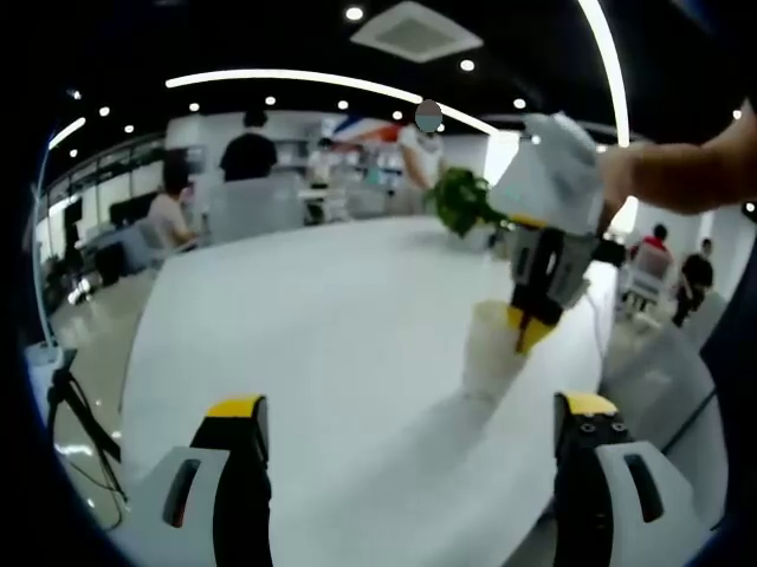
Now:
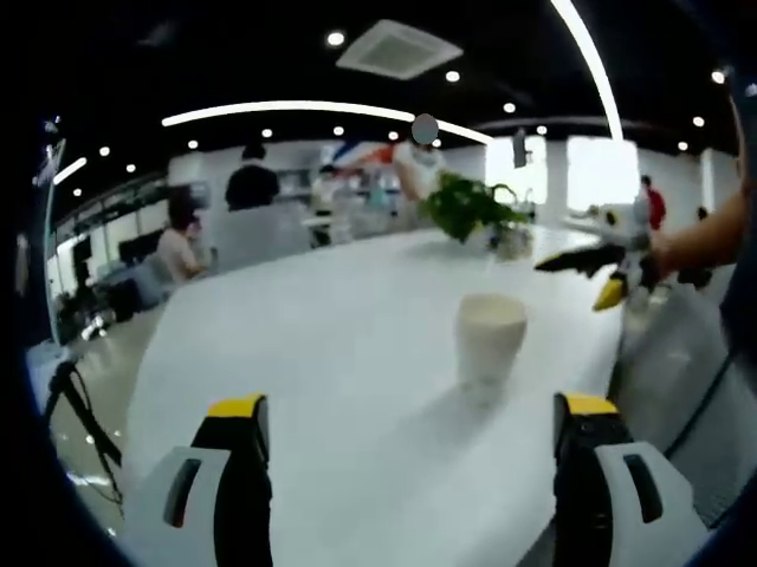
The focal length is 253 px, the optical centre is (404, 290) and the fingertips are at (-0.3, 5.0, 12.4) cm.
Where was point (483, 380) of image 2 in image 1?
[482, 391]
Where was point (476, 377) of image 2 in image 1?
[476, 386]
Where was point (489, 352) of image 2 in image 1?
[490, 360]
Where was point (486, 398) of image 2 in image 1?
[485, 408]
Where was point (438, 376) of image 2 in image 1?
[438, 380]
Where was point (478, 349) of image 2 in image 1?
[480, 356]
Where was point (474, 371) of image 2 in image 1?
[475, 379]
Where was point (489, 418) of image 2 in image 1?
[487, 429]
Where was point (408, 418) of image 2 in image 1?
[408, 423]
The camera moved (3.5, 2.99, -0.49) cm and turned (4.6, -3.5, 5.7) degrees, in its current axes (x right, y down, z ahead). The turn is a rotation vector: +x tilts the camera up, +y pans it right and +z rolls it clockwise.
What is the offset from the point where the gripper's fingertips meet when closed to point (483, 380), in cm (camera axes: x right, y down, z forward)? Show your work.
In image 1: (482, 391)
Lens distortion: too large to triangulate
Estimated depth: about 24.0 cm
Right of the camera: about 8.1 cm
Down from the camera: about 9.3 cm
From the fingertips = (right, down, depth) - fingertips = (8.1, 9.3, 24.0) - (-0.3, 5.0, 12.4) = (8.4, 4.3, 11.6) cm
Between the fingers? no
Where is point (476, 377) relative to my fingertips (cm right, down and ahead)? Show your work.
In image 1: (476, 386)
Lens distortion: too large to triangulate
Estimated depth: about 24.4 cm
Right of the camera: about 7.4 cm
Down from the camera: about 9.0 cm
From the fingertips = (right, down, depth) - fingertips = (7.4, 9.0, 24.4) - (-0.3, 5.0, 12.4) = (7.7, 4.0, 12.0) cm
Between the fingers? no
